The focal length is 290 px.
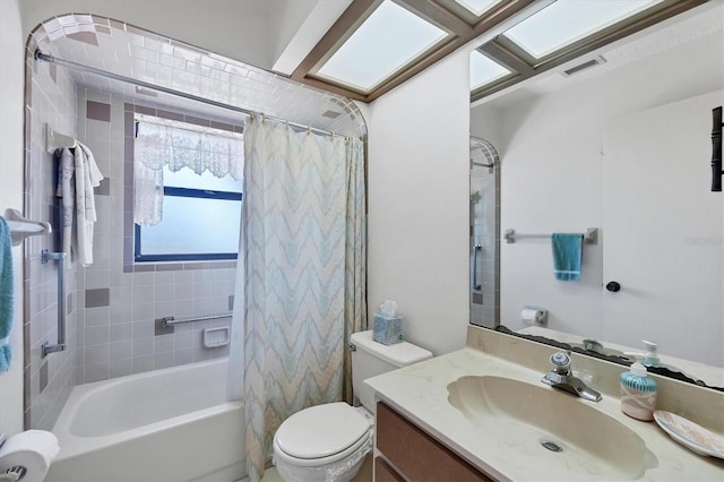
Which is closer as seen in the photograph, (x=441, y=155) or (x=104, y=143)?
(x=441, y=155)

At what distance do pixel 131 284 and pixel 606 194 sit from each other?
282 centimetres

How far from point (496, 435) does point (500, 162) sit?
41.7 inches

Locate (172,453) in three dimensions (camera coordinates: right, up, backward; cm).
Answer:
(-95, -107, -147)

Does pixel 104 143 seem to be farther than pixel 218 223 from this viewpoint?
No

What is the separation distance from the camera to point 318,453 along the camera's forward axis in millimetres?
1227

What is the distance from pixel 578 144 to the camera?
42.9 inches

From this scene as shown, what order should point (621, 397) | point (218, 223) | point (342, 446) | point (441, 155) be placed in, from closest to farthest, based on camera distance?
1. point (621, 397)
2. point (342, 446)
3. point (441, 155)
4. point (218, 223)

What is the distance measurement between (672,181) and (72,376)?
316 centimetres

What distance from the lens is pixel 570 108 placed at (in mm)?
1100

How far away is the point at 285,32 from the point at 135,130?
1.43 metres

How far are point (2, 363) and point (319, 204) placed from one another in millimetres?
1426

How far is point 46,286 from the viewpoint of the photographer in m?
1.44

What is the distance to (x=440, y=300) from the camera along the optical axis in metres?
1.53

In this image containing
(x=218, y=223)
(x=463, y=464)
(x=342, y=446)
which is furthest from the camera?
(x=218, y=223)

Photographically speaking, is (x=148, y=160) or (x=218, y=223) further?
(x=218, y=223)

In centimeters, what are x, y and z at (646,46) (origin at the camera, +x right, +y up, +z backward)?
(89, 61, -91)

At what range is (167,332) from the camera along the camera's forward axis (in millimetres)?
2266

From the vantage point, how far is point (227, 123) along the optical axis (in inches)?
97.3

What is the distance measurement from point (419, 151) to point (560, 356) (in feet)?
3.82

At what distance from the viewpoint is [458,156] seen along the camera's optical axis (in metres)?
1.44

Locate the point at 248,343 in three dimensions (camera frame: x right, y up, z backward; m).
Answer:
(-0.64, -0.58, -1.65)

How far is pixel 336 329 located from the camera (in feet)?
6.37
